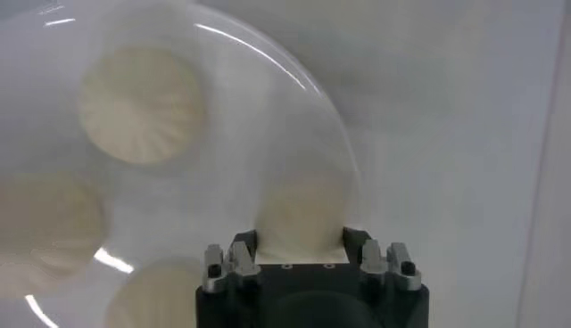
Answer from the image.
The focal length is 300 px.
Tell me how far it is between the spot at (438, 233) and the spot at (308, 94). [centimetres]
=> 20.2
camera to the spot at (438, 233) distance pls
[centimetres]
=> 30.5
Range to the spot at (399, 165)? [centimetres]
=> 28.6
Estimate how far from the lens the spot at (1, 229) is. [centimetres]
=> 21.8
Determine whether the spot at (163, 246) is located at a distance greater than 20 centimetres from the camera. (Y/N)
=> Y.
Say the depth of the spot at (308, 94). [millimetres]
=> 231
